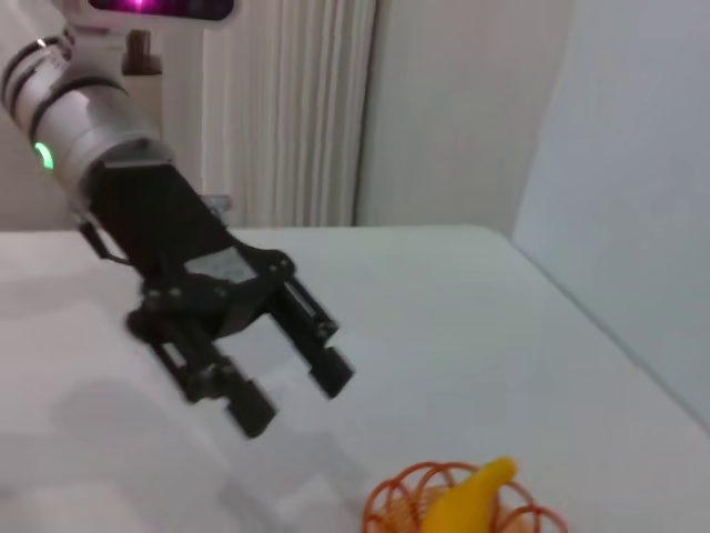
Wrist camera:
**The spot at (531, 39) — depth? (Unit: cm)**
Close to 115.6 centimeters.

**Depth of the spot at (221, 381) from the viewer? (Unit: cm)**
I'd estimate 29.0 centimeters.

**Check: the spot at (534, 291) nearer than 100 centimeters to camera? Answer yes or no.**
yes

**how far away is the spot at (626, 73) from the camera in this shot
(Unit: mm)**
It's about 639 millimeters away.

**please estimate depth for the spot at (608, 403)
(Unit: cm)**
55.2 centimeters from the camera.

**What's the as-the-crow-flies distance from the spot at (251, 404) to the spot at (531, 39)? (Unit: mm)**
Around 1029 millimeters, point to point.

